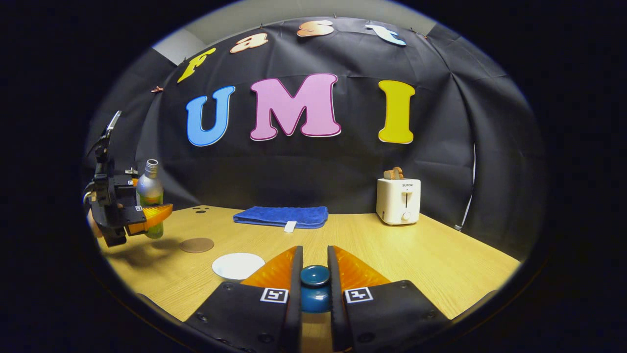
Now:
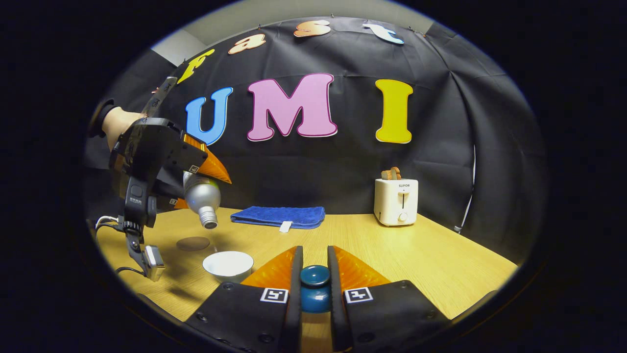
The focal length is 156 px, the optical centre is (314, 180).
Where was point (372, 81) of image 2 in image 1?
[375, 81]
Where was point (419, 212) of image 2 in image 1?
[421, 211]
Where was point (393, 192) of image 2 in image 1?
[396, 191]
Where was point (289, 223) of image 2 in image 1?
[293, 223]
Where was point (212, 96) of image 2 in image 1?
[214, 95]
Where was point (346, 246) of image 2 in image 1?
[348, 246]
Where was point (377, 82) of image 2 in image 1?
[380, 83]
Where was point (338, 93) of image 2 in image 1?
[341, 94]
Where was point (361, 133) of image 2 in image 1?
[364, 133]
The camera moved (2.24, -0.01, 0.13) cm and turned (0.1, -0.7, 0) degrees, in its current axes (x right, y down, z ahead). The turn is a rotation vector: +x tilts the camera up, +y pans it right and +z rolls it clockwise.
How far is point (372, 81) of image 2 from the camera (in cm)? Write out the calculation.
Same point in image 1: (375, 81)
Lens distortion: too large to triangulate
Depth ≈ 49.8 cm
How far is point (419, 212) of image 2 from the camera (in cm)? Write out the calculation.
Same point in image 1: (421, 211)
Lens distortion: too large to triangulate
Depth ≈ 57.9 cm
